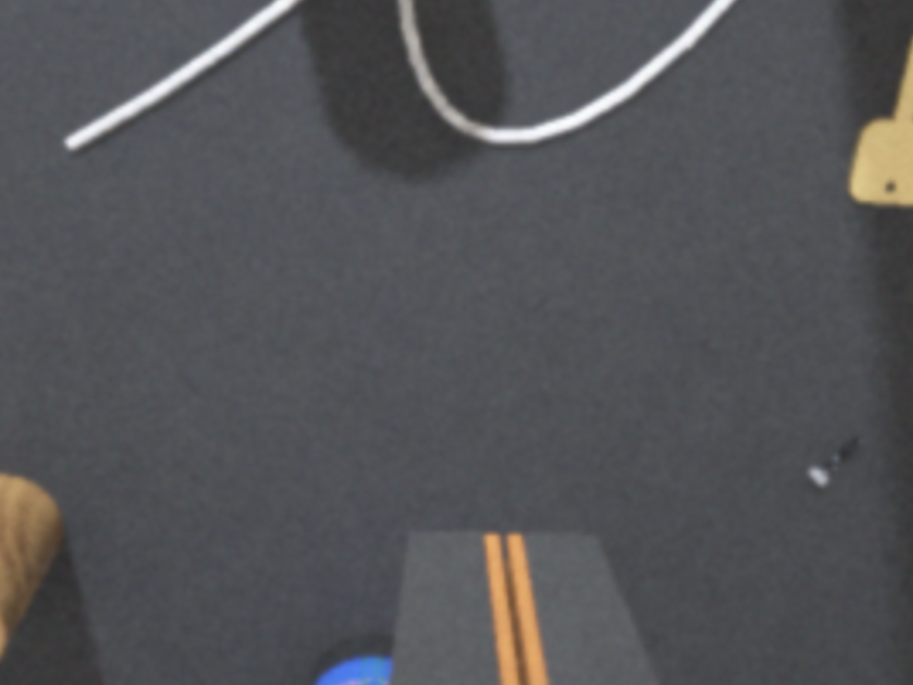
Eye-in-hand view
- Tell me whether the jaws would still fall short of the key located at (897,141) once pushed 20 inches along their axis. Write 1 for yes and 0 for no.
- 0
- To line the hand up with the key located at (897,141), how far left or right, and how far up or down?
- 5.9 inches right, 0.0 inches up.
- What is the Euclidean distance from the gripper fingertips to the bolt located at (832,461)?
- 12.0 inches.
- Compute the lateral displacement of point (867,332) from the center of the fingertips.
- 6.0 inches right.
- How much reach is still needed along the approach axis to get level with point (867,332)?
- 9.6 inches.
